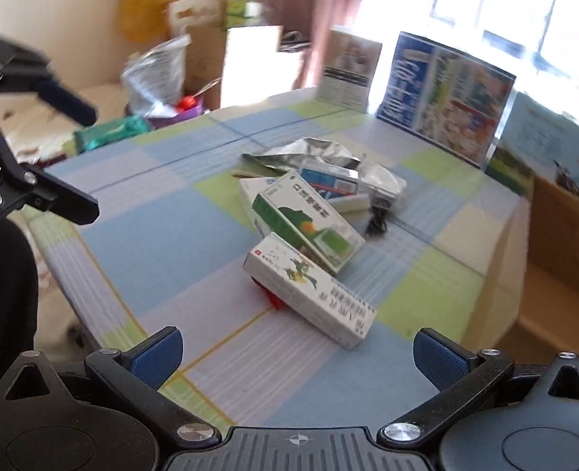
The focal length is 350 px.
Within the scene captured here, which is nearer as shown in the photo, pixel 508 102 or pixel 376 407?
pixel 376 407

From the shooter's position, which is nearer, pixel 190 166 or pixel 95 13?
pixel 190 166

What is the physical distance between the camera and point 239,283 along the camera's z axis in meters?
0.34

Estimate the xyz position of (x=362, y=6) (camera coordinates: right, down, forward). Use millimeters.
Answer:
(330, -1066, 1383)

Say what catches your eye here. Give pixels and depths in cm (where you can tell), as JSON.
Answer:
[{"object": "black cable", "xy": [377, 221]}, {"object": "crumpled silver foil bag", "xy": [299, 152], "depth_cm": 48.6}, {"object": "green-and-white box", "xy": [306, 221], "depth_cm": 35.4}]

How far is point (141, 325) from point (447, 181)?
0.55m

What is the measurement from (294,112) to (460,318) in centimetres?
53.4

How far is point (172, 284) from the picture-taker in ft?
1.07

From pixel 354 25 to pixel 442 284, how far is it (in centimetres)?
149.4

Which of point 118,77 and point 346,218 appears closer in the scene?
point 346,218

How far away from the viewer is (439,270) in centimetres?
40.6

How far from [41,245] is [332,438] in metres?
0.40

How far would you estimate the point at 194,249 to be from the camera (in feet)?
1.21

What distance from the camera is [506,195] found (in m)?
0.60

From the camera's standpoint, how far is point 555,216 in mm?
392

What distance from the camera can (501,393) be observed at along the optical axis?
0.226 ft

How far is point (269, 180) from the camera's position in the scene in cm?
45.5

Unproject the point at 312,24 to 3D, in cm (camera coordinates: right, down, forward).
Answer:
(11.0, -105.4, 155.0)
